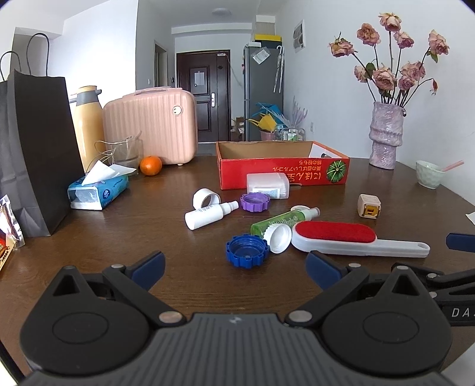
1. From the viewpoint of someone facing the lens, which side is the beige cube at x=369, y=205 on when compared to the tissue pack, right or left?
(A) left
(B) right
(A)
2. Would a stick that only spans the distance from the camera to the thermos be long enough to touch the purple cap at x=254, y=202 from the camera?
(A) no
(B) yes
(B)
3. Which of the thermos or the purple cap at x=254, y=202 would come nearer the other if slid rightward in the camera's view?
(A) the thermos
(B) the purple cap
(A)
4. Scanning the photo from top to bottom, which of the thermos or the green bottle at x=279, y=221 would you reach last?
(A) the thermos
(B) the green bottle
(B)
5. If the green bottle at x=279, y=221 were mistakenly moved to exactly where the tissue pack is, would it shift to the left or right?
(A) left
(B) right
(A)
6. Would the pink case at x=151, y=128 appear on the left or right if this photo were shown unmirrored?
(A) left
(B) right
(A)
